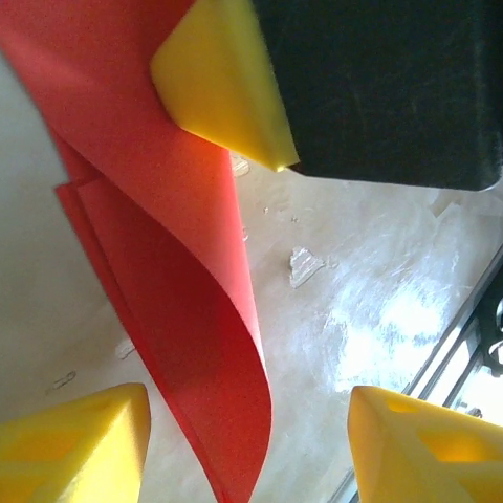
The distance from the fingertips to the red paper seen at (149, 199) is 2 in.
